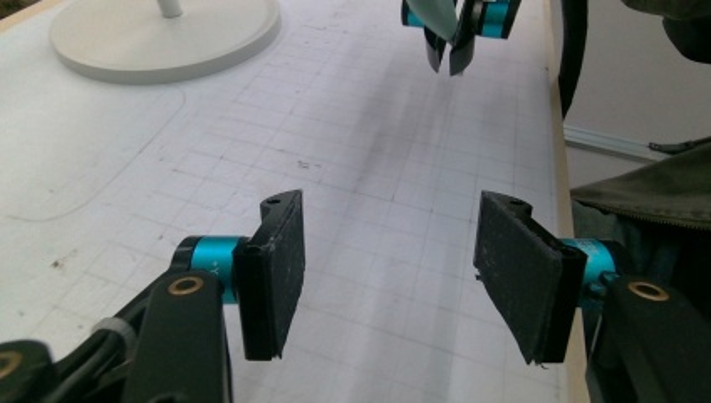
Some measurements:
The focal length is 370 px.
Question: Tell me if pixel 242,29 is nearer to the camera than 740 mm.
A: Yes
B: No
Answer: A: Yes

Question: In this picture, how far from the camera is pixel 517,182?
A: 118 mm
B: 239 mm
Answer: B: 239 mm

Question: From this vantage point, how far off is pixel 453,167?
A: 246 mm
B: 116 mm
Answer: A: 246 mm

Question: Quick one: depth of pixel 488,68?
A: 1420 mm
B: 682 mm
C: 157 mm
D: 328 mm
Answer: D: 328 mm

